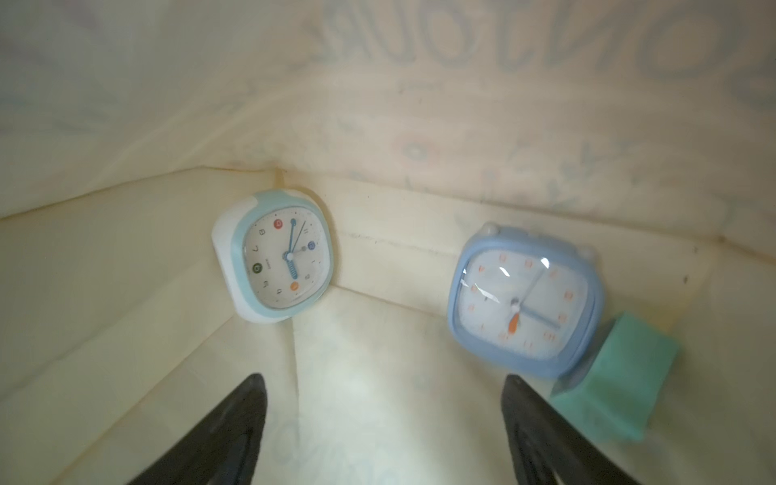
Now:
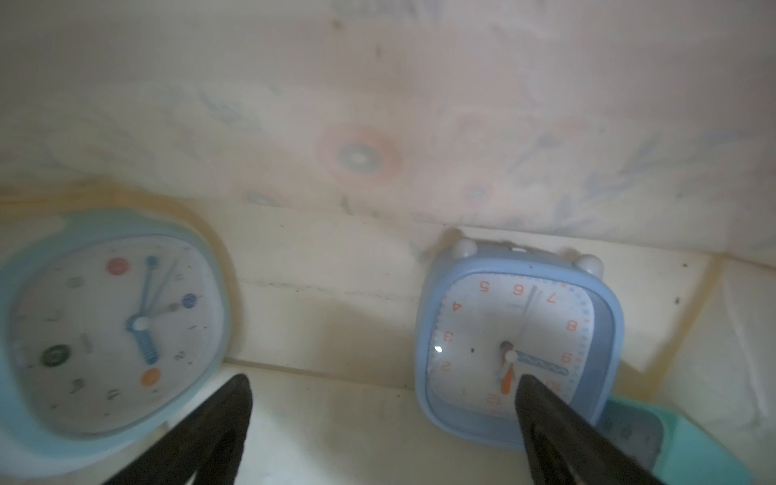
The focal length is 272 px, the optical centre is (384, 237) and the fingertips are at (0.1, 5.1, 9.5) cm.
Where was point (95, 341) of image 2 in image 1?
[271, 263]
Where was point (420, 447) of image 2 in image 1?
[449, 358]
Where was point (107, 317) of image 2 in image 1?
[275, 251]
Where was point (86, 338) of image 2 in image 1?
[267, 261]
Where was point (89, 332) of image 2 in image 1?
[268, 258]
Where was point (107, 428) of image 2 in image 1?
[278, 306]
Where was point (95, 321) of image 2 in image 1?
[270, 253]
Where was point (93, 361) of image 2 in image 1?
[271, 273]
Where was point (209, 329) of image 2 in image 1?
[321, 263]
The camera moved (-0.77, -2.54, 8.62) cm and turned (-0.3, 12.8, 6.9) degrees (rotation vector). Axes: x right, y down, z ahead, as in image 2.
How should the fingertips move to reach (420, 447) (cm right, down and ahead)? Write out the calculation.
Same point in image 1: (449, 358)
Lens distortion: small
Corrected for the turn = (449, 358) rotated by (0.3, -12.8, -6.9) degrees = (400, 348)
Disparity in y = 348 - 447 = -99 px
Pixels from centre = 348 - 237 = 111 px
Depth = (focal length · move down - pixels from centre · move ahead) / disparity = (272 · (-2.54) - 111 · 8.62) / (-99) = (-690.88 - 956.82) / (-99) = -1647.7 / (-99) = 16.6 cm
Right of the camera ≈ 2.2 cm
Down from the camera ≈ 12.0 cm
Offset = (right, down, depth) - fingertips = (2.2, 12.0, 16.6) - (0.1, 5.1, 9.5) = (2.1, 6.9, 7.1) cm
Would closing now pinch that exact spot? no
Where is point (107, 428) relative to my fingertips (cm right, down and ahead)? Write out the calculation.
Same point in image 1: (278, 306)
Lens distortion: small
Corrected for the turn = (278, 306) rotated by (0.3, -12.8, -6.9) degrees = (211, 330)
Disparity in x = 211 - 107 = 104 px
Pixels from centre = 211 - 384 = -173 px
Depth = (focal length · move right - pixels from centre · move ahead) / disparity = (272 · (-0.77) - (-173) · 8.62) / 104 = (-209.44 - (-1491.26)) / 104 = 1281.82 / 104 = 12.3 cm
Right of the camera ≈ -12.6 cm
Down from the camera ≈ 8.1 cm
Offset = (right, down, depth) - fingertips = (-12.6, 8.1, 12.3) - (0.1, 5.1, 9.5) = (-12.7, 3.0, 2.8) cm
Would closing now pinch that exact spot? no
